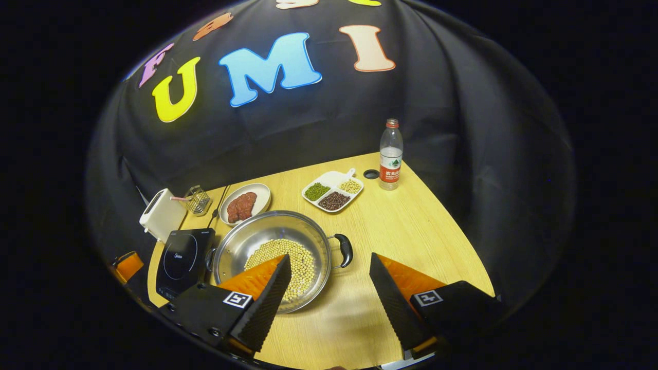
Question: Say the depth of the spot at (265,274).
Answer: 10 cm

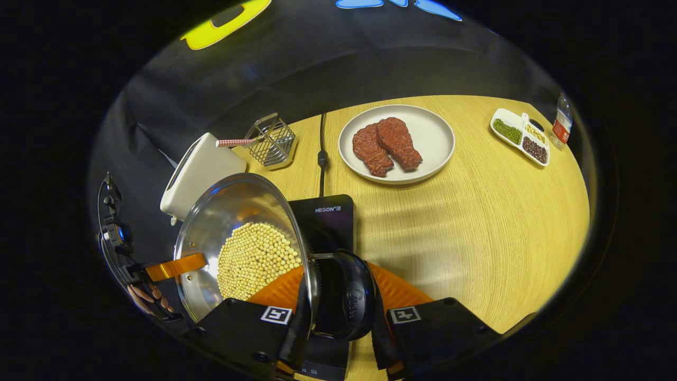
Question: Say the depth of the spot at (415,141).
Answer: 29 cm

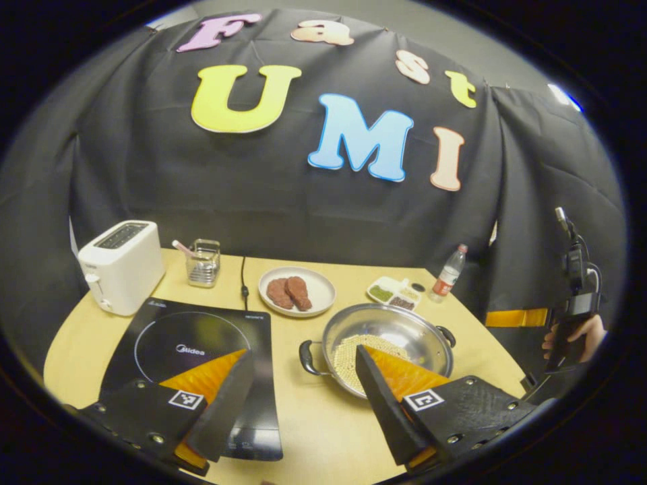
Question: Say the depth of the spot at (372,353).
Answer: 13 cm

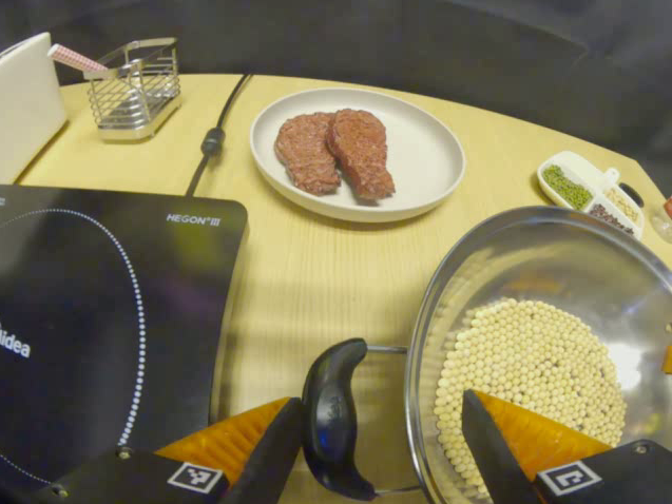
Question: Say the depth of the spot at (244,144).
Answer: 34 cm

